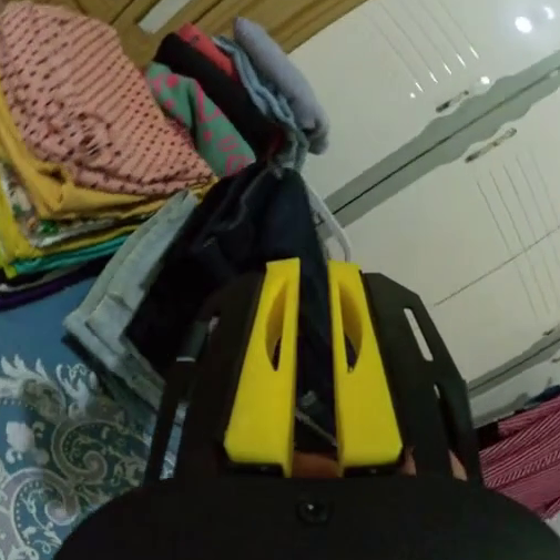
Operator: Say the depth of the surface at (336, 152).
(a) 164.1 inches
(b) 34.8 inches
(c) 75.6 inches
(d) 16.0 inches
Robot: b
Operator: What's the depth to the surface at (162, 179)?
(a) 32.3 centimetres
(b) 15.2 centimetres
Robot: a
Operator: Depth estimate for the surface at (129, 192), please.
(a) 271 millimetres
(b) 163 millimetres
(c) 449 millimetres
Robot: a
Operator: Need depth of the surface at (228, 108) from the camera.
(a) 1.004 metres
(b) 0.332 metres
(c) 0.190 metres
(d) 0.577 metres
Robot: d
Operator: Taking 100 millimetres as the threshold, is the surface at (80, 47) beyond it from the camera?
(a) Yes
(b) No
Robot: a
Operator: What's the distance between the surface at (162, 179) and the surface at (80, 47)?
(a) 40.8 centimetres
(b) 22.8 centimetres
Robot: b
